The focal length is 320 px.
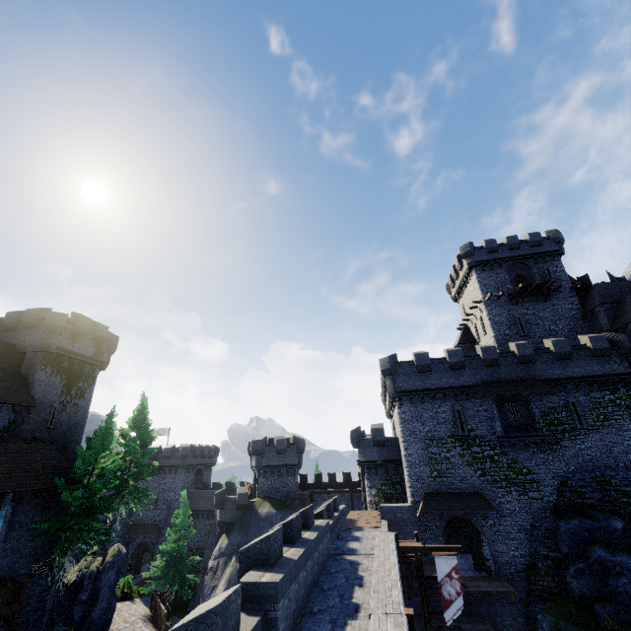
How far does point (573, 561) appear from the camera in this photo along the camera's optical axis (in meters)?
21.2

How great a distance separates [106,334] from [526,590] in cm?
4275

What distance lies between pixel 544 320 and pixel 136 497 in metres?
44.5

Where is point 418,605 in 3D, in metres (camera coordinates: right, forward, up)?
(7.76, 23.75, -21.86)

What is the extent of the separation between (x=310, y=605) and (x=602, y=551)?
69.1 ft

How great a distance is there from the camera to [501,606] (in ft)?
74.9

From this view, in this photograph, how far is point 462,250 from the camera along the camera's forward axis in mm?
40406

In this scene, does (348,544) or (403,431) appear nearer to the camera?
(348,544)

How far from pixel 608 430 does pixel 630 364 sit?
19.9 feet

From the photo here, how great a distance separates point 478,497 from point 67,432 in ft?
119

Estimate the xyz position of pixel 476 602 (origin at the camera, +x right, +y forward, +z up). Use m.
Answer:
(11.85, 23.19, -21.12)

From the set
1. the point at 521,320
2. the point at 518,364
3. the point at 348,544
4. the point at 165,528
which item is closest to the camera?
the point at 348,544

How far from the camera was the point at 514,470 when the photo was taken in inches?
1023

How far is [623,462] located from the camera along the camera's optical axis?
81.4 feet

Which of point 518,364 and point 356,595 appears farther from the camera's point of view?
point 518,364

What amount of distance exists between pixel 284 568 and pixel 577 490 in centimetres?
2595

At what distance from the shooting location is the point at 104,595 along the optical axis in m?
24.5

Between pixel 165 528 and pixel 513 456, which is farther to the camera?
pixel 165 528

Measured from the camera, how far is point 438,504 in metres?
25.7

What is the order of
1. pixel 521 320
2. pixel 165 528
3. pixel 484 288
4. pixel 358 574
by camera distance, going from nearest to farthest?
pixel 358 574, pixel 521 320, pixel 484 288, pixel 165 528

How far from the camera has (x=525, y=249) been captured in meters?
38.7

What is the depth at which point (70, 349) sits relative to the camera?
2956cm

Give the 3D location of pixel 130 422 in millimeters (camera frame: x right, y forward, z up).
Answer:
(-17862, 30484, -10336)
